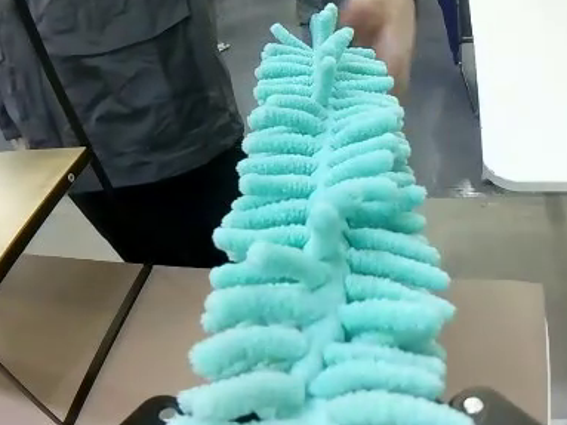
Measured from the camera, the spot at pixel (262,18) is 340 cm away.
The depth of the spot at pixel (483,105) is 66 cm.
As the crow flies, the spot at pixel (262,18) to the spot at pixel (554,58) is 293 cm.
